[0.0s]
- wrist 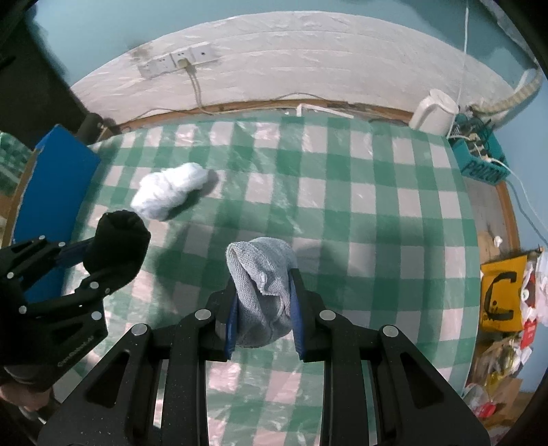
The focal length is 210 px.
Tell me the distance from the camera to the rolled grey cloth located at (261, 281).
about 95 mm
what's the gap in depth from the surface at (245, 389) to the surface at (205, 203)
about 84 mm
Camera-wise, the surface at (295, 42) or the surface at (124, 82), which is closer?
the surface at (295, 42)
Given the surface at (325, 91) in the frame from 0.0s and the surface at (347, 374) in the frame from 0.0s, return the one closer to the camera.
the surface at (347, 374) in the frame from 0.0s
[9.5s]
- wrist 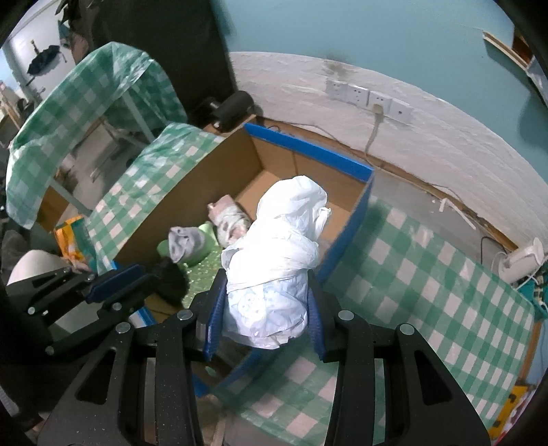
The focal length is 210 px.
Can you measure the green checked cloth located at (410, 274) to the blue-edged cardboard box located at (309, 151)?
about 245 mm
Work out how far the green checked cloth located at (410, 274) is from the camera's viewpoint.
about 268 mm
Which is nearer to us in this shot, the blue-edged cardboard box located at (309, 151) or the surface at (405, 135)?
the blue-edged cardboard box located at (309, 151)
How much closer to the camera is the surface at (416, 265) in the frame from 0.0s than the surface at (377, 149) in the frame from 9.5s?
588 mm
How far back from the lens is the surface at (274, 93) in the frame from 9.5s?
about 854 mm
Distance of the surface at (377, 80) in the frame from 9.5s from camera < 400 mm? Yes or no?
no
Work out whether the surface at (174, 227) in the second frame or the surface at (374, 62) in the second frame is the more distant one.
the surface at (374, 62) in the second frame
